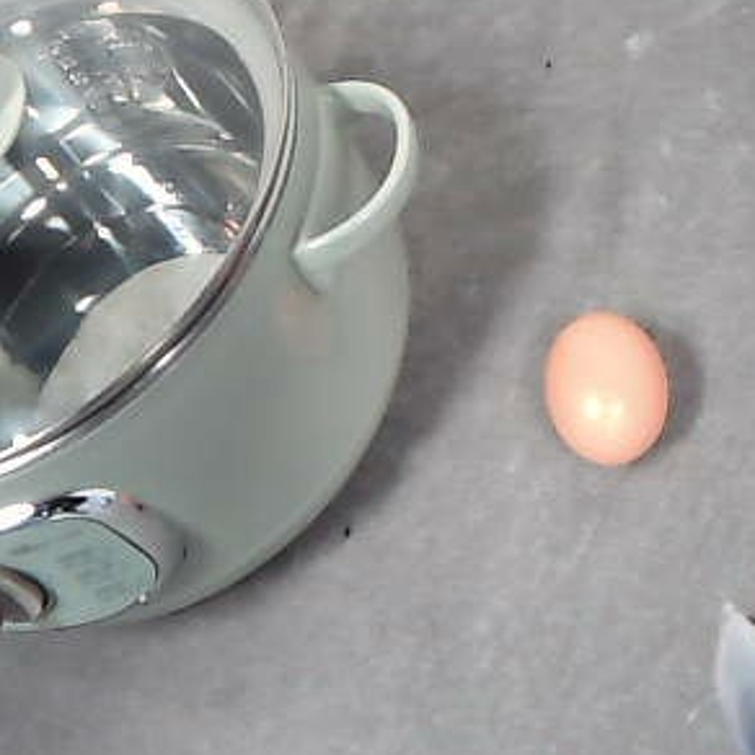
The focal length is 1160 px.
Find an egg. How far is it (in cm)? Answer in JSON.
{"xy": [611, 389], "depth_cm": 40.2}
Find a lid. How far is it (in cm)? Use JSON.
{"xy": [6, 215], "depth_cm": 50.0}
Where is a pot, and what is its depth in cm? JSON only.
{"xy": [202, 448], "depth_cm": 37.6}
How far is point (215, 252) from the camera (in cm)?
50.6
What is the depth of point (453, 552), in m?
0.432
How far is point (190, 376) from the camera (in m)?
0.356
